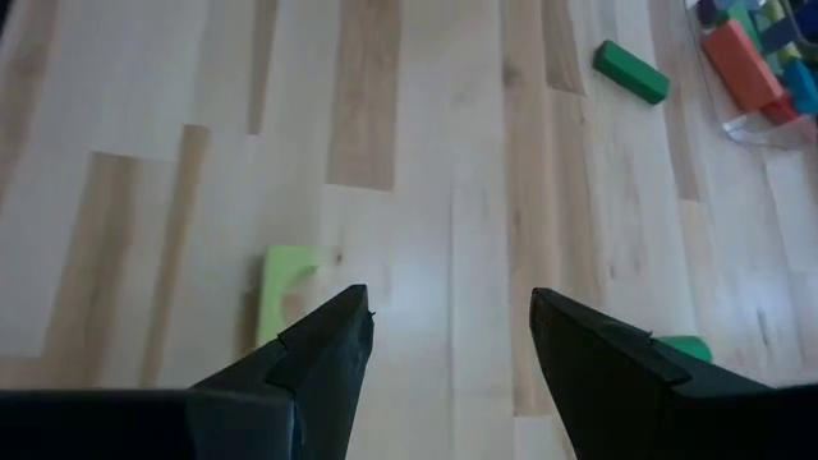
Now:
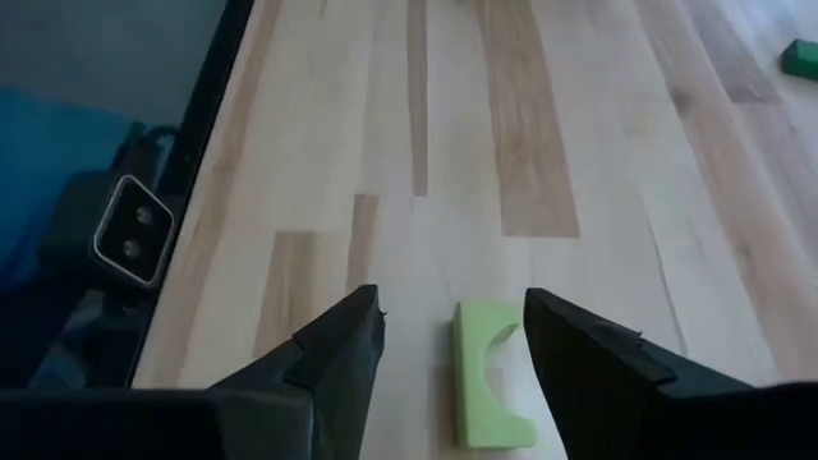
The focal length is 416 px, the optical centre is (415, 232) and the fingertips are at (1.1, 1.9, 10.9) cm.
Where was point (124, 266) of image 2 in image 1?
out of view
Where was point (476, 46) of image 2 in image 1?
out of view
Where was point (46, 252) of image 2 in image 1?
out of view
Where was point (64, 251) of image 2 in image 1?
out of view
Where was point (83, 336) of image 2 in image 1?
out of view
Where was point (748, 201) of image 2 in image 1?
[532, 178]
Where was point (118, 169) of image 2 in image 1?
out of view
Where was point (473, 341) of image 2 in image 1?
[272, 279]
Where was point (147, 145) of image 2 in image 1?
out of view
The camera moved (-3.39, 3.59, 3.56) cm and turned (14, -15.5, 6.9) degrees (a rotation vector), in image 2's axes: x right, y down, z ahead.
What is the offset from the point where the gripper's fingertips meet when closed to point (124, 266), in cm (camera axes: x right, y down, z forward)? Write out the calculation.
Same point in image 1: out of view, so can't triangulate
Depth by eye ≈ 18.6 cm
Right of the camera ≈ -13.2 cm
Down from the camera ≈ 1.6 cm
Offset = (right, down, depth) - fingertips = (-13.2, 1.6, 18.6) - (1.1, 1.9, 10.9) = (-14.3, -0.3, 7.7) cm
Between the fingers? no
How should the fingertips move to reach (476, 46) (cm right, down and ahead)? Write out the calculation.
Same point in image 1: out of view, so can't triangulate
Depth by eye ≈ 31.8 cm
Right of the camera = (x - centre x) · depth / focal length = (476 - 415) · 31.8 / 416 = 4.7 cm
Down from the camera = (y - centre y) · depth / focal length = (46 - 232) · 31.8 / 416 = -14.2 cm
Offset = (right, down, depth) - fingertips = (4.7, -14.2, 31.8) - (1.1, 1.9, 10.9) = (3.6, -16.1, 20.9) cm
Between the fingers? no
